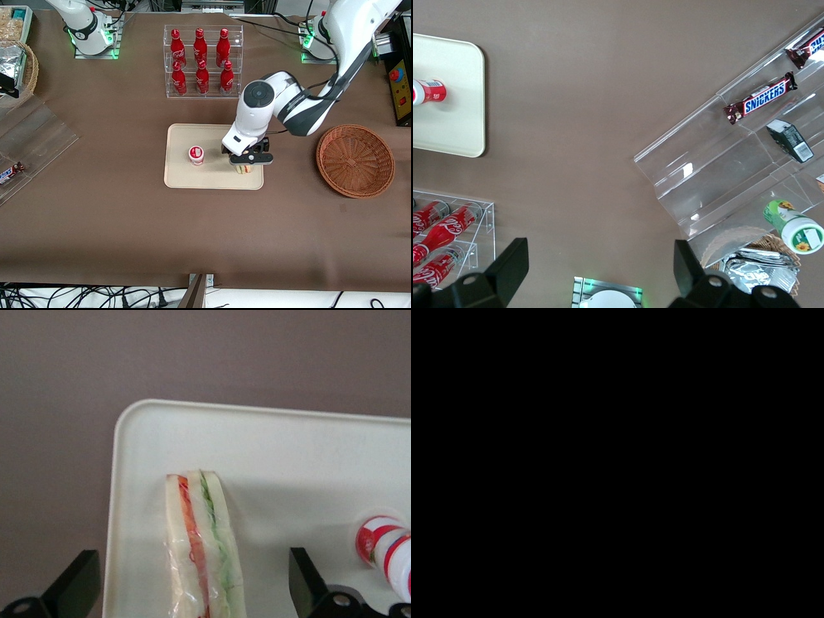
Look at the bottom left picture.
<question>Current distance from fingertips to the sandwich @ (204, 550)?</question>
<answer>0.094 m</answer>
